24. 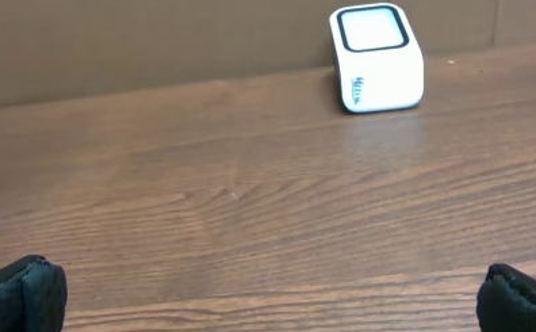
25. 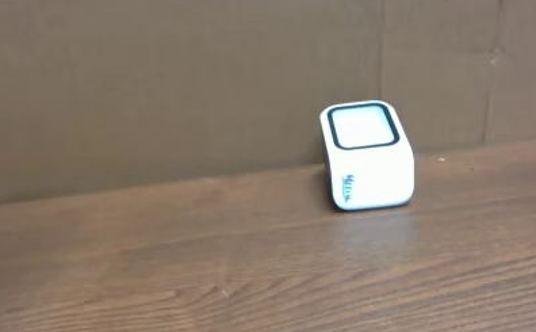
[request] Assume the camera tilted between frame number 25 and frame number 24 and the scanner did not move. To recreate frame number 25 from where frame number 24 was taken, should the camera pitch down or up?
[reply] Up
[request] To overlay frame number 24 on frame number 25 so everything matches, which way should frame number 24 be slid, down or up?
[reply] Down
